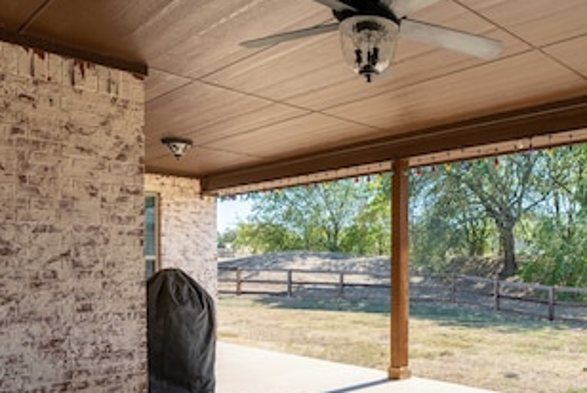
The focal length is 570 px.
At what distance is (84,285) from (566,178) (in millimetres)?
14437

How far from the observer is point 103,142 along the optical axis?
4582 millimetres

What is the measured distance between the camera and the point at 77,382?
14.0 feet

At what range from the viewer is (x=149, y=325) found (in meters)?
5.33

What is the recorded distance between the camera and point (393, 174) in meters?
6.32

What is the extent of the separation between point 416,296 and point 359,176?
336 inches

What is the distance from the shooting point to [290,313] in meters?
13.6

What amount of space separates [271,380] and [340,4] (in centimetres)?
480

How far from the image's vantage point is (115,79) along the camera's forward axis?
15.2 feet

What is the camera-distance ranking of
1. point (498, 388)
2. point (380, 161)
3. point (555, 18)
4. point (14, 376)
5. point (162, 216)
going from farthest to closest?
point (162, 216) → point (380, 161) → point (498, 388) → point (14, 376) → point (555, 18)

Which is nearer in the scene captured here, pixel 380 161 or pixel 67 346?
pixel 67 346

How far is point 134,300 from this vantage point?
4.56 meters

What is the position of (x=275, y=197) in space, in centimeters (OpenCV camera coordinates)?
(-64, 14, 2682)

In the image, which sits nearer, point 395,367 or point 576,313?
point 395,367

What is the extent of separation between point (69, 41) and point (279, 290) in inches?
528

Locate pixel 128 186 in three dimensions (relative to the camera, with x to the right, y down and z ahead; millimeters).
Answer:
(-1171, -44, 4632)

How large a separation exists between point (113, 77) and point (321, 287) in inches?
499

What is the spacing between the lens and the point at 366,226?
2394 cm

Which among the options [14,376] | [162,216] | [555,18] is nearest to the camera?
[555,18]

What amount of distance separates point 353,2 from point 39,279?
9.69 feet

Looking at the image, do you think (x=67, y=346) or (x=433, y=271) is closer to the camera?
(x=67, y=346)

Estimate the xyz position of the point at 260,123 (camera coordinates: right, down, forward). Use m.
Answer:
(-0.28, -0.71, 6.07)

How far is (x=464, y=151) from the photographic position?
5.68 metres
